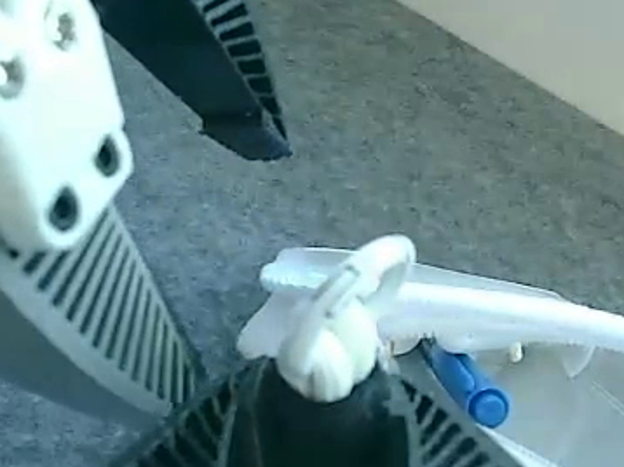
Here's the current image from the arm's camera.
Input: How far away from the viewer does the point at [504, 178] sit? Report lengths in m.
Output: 0.431 metres
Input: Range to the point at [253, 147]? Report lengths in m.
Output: 0.187 metres
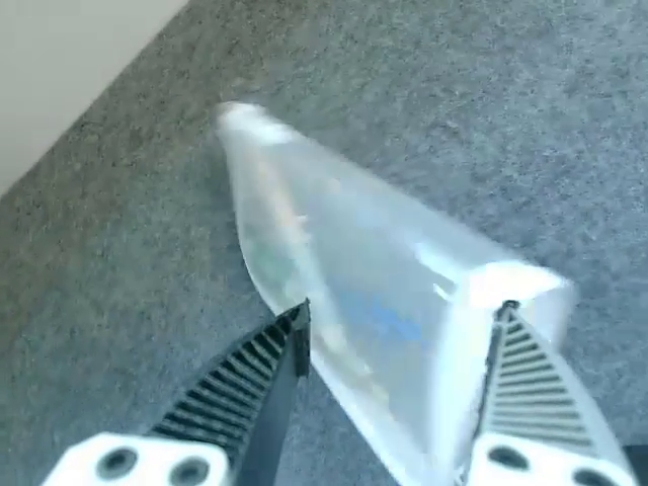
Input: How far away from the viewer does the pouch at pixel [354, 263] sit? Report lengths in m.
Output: 0.302 metres
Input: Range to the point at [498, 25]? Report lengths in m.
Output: 0.317 metres
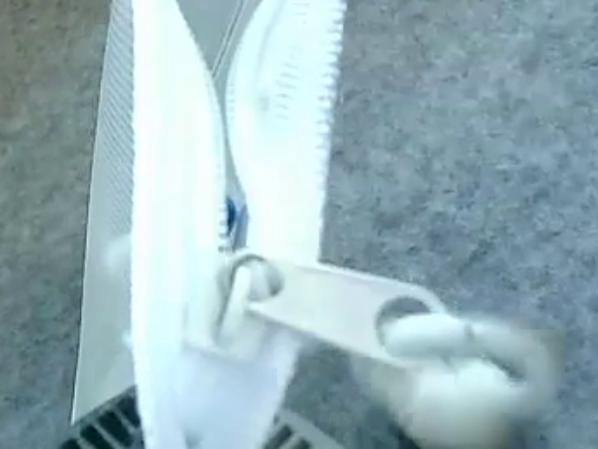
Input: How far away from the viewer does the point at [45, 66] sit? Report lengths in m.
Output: 0.395 metres
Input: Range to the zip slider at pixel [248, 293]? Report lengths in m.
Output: 0.102 metres
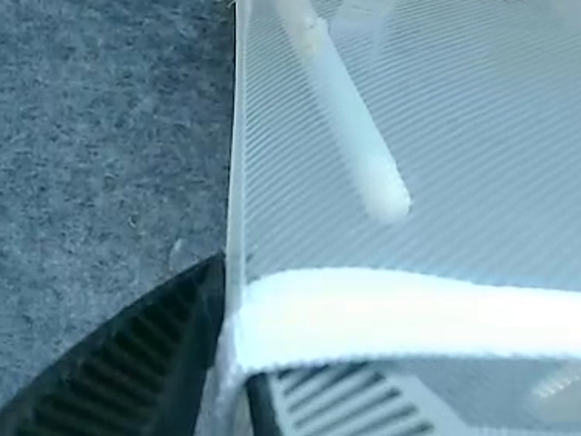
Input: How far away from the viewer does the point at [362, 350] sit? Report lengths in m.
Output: 0.103 metres
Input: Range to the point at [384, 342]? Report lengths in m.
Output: 0.103 metres
